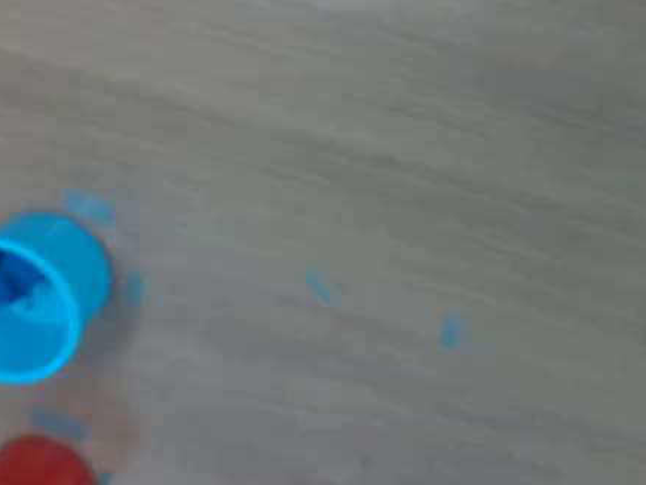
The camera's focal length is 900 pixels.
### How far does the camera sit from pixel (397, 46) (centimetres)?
around 53.5 centimetres

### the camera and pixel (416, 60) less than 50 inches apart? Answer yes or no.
yes

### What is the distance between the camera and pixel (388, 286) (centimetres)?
around 59.4 centimetres

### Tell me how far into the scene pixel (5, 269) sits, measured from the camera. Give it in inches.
around 24.0 inches

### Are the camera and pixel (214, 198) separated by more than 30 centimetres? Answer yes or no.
yes

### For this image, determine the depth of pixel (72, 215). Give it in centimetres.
around 61.5 centimetres

